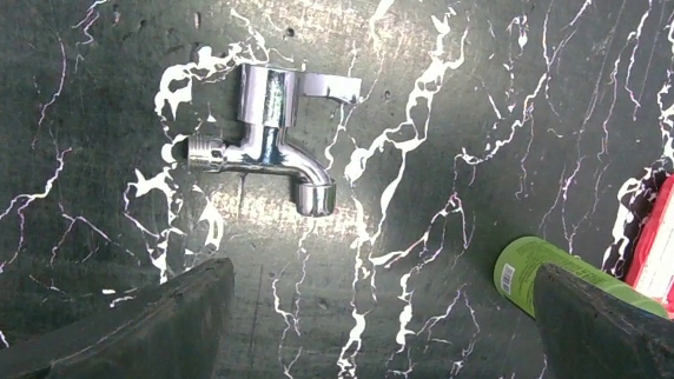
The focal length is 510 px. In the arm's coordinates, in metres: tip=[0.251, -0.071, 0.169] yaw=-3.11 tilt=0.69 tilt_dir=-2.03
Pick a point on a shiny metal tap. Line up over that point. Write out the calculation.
Shiny metal tap: at (264, 154)
Spot straight below the gripper: (291, 175)
Gap right in the image ≈ -0.015 m
Gap up in the image ≈ 0.012 m
Image right, in the arm's axes = (cos(yaw), sin(yaw)) = (cos(-3.11), sin(-3.11)) = (-1.000, -0.032)
Image up, in the arm's axes = (-sin(yaw), cos(yaw)) = (0.032, -1.000)
Move = gap right × image right + gap up × image up = -0.015 × (-1.000, -0.032) + 0.012 × (0.032, -1.000) = (0.015, -0.012) m
Target = tip + move = (0.251, -0.071) + (0.015, -0.012) = (0.266, -0.083) m
Length of the move = √(0.015² + (-0.012)²) = 0.019 m
Lined up already (within 0.02 m)? 0.019 < 0.02, so yes
